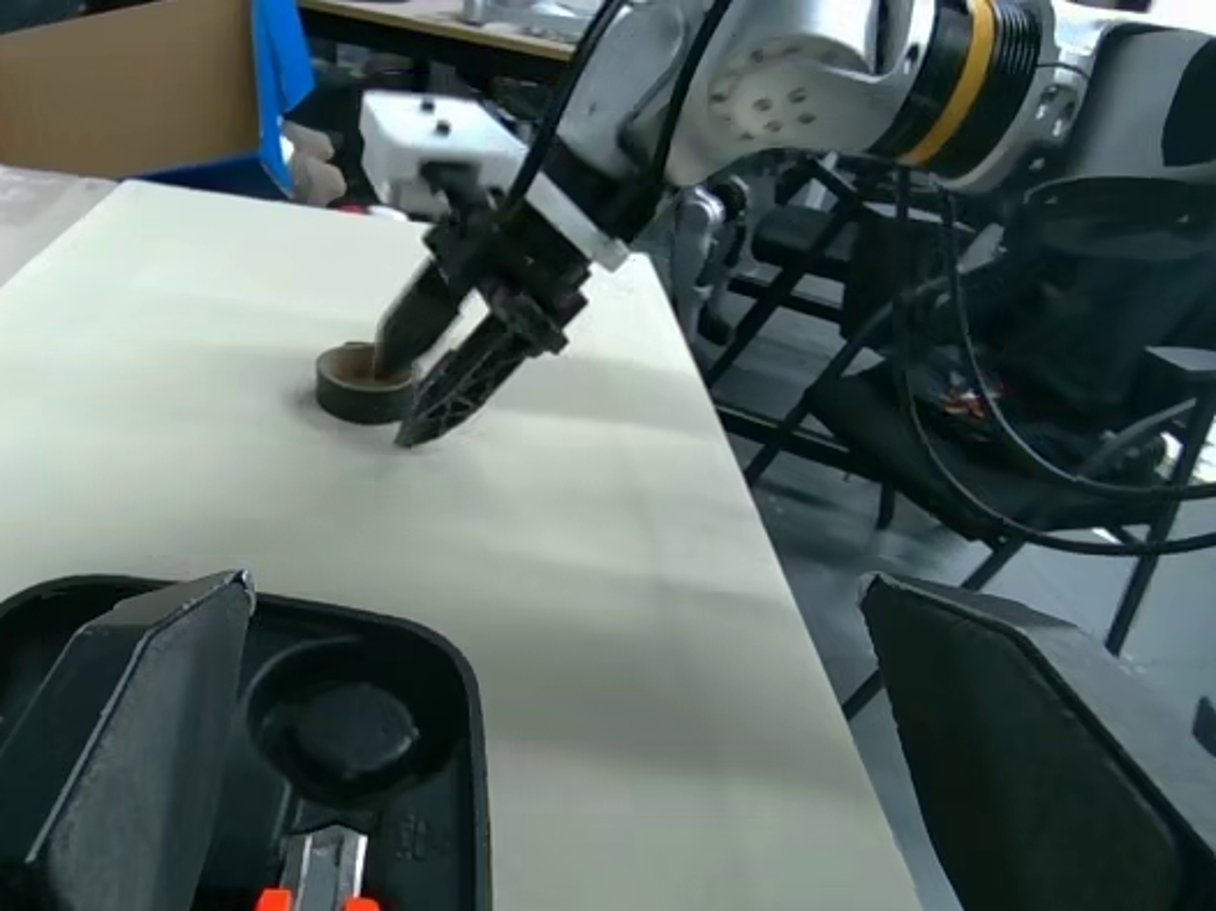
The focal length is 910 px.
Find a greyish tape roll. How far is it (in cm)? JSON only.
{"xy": [350, 391], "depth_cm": 40.2}
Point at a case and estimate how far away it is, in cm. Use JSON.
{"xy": [112, 775], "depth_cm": 6.5}
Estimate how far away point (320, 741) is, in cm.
24.2
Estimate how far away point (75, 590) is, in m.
0.256
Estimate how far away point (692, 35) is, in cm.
28.7
